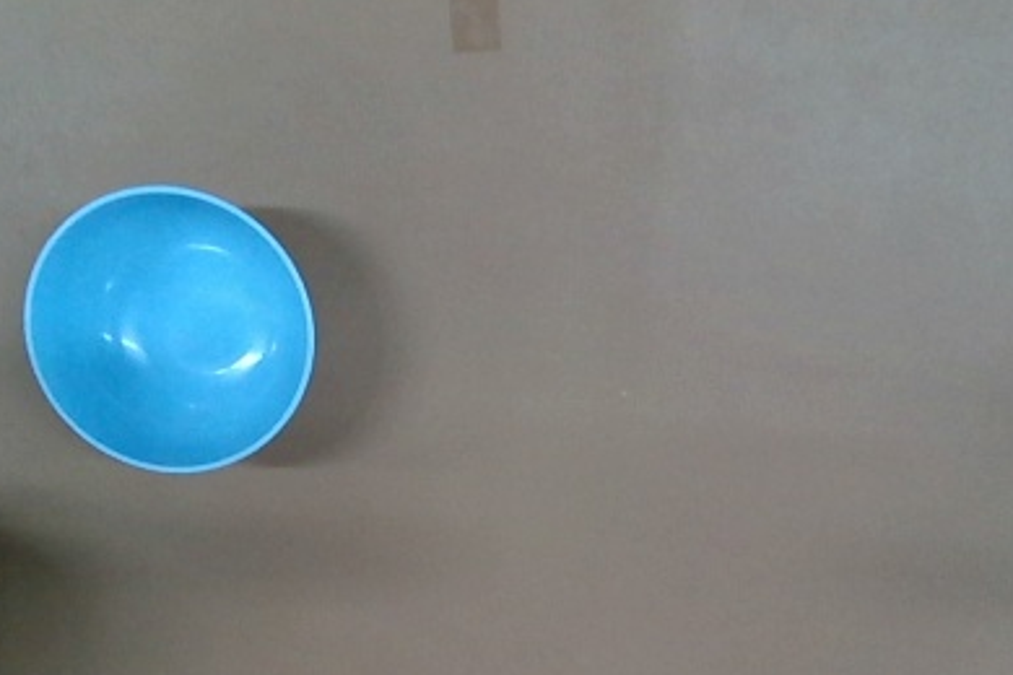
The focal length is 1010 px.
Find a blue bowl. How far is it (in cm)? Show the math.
Position in the image: (167, 305)
Edges: (27, 329), (312, 329)
Size in pixels = 312 − 27 = 285 px
Real size ≈ 13.3 cm
Depth = focal length × real size / size in pixels = 1010 × 13.3 / 285 = 47.1 cm
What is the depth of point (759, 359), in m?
0.532
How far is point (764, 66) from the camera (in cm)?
49.9
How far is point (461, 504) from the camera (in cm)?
54.6
